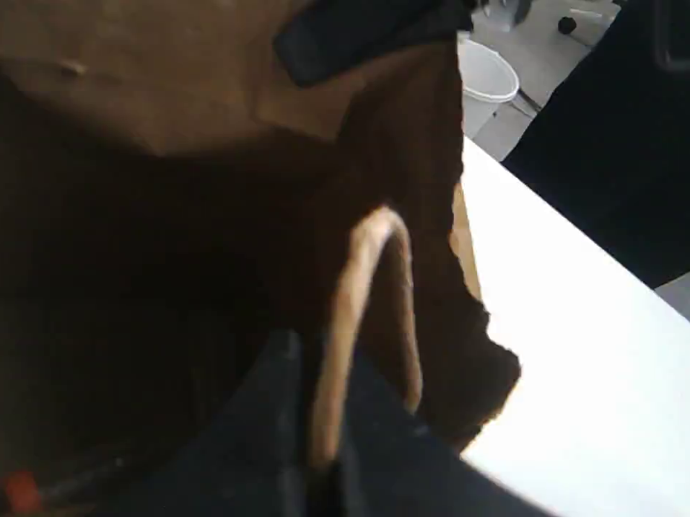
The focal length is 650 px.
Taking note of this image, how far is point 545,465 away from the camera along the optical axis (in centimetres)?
56.6

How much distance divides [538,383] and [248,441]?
1.902 feet

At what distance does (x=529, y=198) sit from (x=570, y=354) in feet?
0.707

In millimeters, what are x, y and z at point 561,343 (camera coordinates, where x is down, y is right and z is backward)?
(82, 209, -661)

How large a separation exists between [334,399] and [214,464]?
0.024m

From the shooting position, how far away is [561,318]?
2.242 feet

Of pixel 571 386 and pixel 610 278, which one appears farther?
pixel 610 278

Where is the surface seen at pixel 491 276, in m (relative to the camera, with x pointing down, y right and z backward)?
(0.018, 0.151, -0.688)

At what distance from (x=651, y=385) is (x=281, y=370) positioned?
656mm

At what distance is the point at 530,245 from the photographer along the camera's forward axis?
2.427ft

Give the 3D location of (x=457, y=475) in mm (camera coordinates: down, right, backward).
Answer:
(23, 12, -73)

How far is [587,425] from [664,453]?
76 mm

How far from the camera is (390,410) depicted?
0.288 ft

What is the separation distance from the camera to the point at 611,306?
72.2cm

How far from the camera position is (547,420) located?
0.596m

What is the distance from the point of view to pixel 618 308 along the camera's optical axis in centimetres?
72.5

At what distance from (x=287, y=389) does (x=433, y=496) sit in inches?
1.26

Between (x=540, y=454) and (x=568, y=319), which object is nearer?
(x=540, y=454)

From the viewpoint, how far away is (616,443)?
609 mm

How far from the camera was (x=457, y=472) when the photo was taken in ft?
0.240
